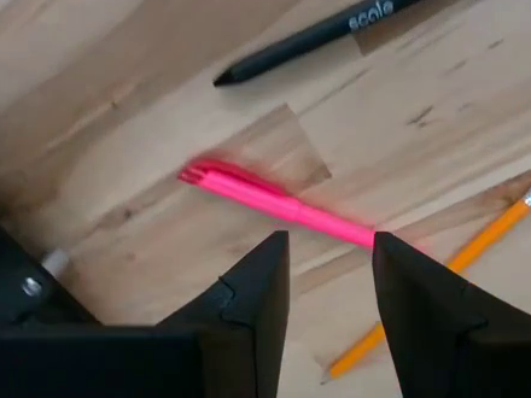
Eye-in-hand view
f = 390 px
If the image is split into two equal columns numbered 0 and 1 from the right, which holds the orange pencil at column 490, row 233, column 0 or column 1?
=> column 0
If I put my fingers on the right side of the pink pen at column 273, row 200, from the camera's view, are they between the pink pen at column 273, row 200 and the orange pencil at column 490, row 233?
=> yes
